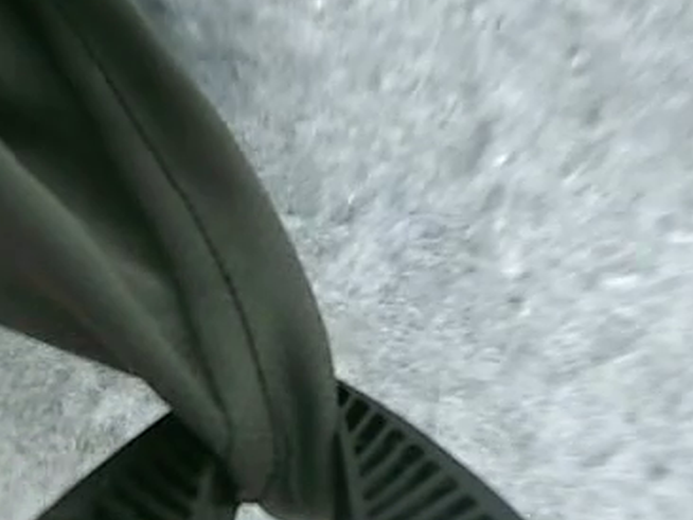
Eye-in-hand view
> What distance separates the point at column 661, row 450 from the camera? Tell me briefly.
That's 22.0 centimeters.
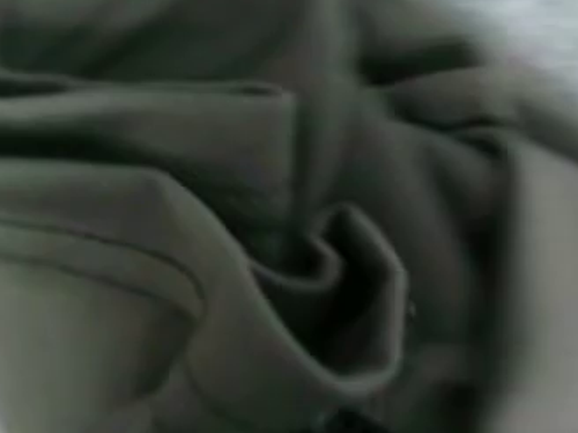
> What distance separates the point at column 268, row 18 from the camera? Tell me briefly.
That's 14.9 centimeters.
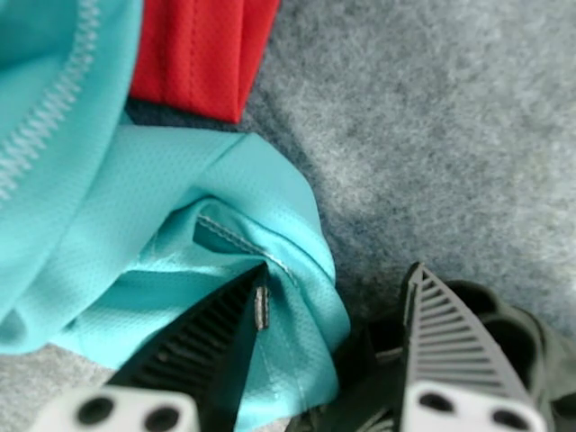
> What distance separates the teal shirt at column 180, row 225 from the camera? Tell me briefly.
That's 10.7 centimeters.
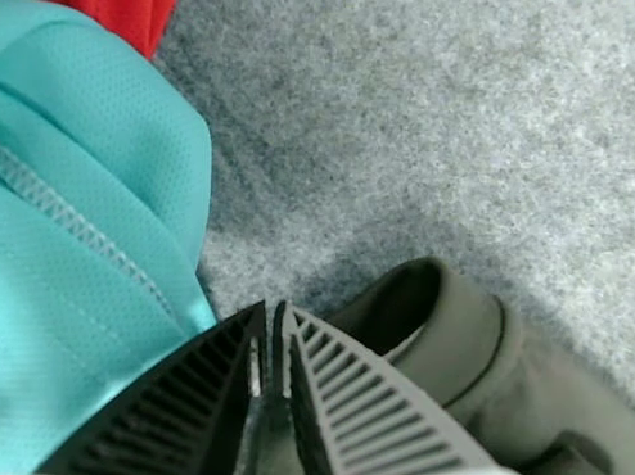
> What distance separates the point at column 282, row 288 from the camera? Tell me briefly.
That's 14.3 centimeters.
